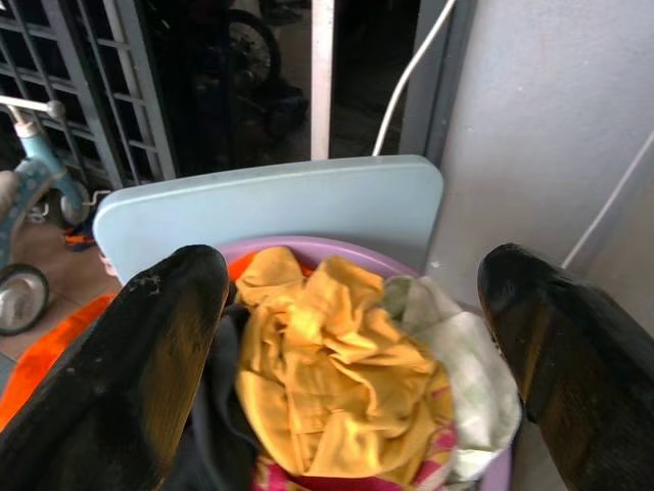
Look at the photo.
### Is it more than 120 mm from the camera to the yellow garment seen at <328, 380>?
yes

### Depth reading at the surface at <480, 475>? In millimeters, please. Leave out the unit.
259

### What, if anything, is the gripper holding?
Nothing

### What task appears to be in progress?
Handling laundry

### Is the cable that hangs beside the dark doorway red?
No, the cable hanging beside the dark doorway is white.

